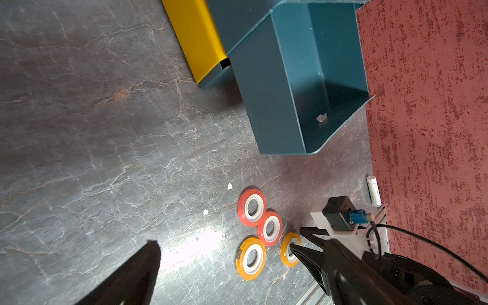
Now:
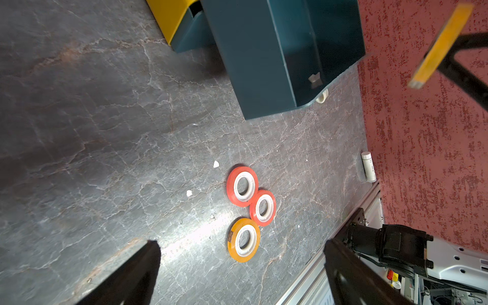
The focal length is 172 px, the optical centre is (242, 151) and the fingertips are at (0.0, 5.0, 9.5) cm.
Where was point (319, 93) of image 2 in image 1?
[327, 139]
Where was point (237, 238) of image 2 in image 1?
[245, 256]
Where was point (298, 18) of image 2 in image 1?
[309, 62]
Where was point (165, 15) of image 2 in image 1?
[198, 63]
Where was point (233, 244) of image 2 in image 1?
[242, 262]
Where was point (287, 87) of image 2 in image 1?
[299, 137]
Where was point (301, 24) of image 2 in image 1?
[311, 67]
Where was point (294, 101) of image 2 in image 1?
[304, 149]
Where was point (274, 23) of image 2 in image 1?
[288, 80]
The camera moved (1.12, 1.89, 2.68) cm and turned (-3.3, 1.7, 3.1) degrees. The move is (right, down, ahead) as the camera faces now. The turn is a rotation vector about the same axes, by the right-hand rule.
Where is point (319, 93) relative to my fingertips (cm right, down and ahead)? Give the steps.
Same point in image 1: (327, 139)
Lens distortion: small
Without the rotation = (327, 139) rotated by (3.3, -1.7, -3.1) degrees = (320, 125)
Shift in y = 125 − 93 = 32 px
Pixels from centre = 125 − 151 = -26 px
Depth = (focal length × move down − pixels from centre × move ahead) / shift = (172 × 1.89 − (-26) × 2.68) / 32 = (325.08 − (-69.68)) / 32 = 394.76 / 32 = 12.3 cm
Right of the camera ≈ 5.5 cm
Down from the camera ≈ -3.9 cm
From the fingertips = (right, down, depth) − fingertips = (5.5, -3.9, 12.3) − (0.0, 5.0, 9.5) = (5.5, -8.9, 2.8) cm
If I closed now, would that point be between the fingertips? no
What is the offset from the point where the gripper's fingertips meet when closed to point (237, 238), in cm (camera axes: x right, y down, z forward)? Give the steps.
Same point in image 1: (245, 256)
Lens distortion: small
Without the rotation = (245, 256) rotated by (3.3, -1.7, -3.1) degrees = (245, 243)
Shift in x = 245 − 237 = 8 px, too small to triangulate
Estimated depth ≈ 23.7 cm
Right of the camera ≈ -0.6 cm
Down from the camera ≈ 11.2 cm
From the fingertips = (right, down, depth) − fingertips = (-0.6, 11.2, 23.7) − (0.0, 5.0, 9.5) = (-0.6, 6.2, 14.2) cm
If I closed now, would that point be between the fingertips? no
